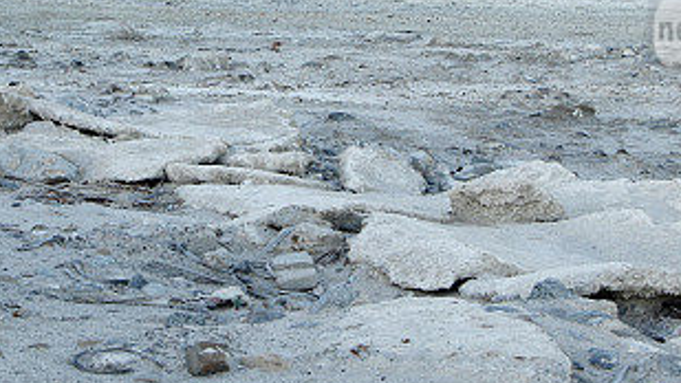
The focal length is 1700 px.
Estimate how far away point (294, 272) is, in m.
6.602
